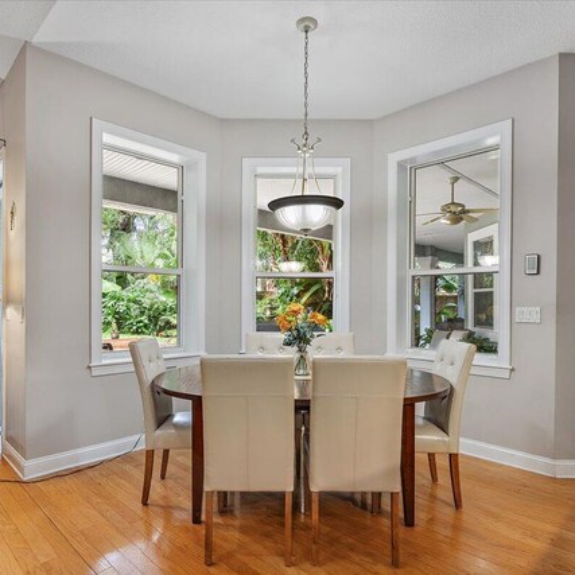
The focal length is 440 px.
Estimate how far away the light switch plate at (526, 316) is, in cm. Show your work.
Edge pixels: (514, 315), (540, 315)
Real size ≈ 18.9 cm
Apparent size = 540 − 514 = 26 px
Depth = focal length × real size / apparent size = 440 × 18.9 / 26 = 319.8 cm
